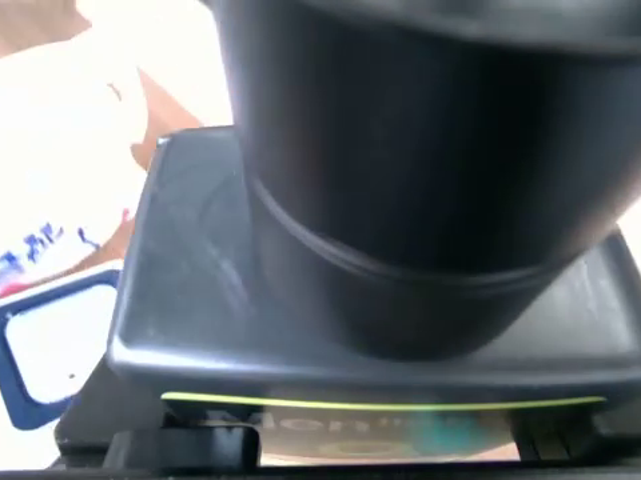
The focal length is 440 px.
depth check: the surface at (28, 98) vs the surface at (26, 380), which is farther
surface at (28, 98)

depth check: the surface at (82, 320) vs the surface at (59, 112), which is farther
surface at (59, 112)

depth check: the surface at (210, 71) vs the surface at (3, 315), which is farther
surface at (210, 71)

Less than 0.2 m between the lens and the surface at (18, 88)?
no

